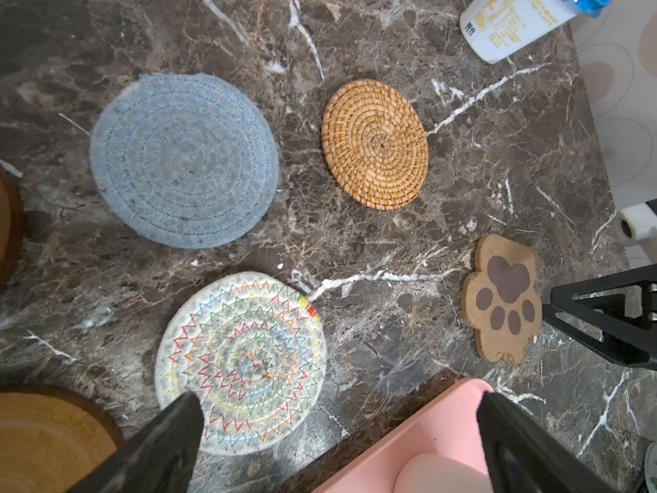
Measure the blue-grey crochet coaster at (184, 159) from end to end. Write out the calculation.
True size: about 10.4 cm
Edge pixels: (183, 75), (185, 248)
Size in pixels = sqrt((185 - 183)^2 + (248 - 75)^2) = 173 px
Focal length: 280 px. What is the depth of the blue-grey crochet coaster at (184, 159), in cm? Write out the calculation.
Distance = focal length * true size / size in pixels = 280 * 10.4 / 173 = 16.8 cm
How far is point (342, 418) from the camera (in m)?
0.214
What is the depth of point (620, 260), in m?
0.413
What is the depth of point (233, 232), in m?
0.185
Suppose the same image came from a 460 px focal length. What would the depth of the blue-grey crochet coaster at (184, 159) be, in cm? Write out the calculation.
Distance = focal length * true size / size in pixels = 460 * 10.4 / 173 = 27.7 cm
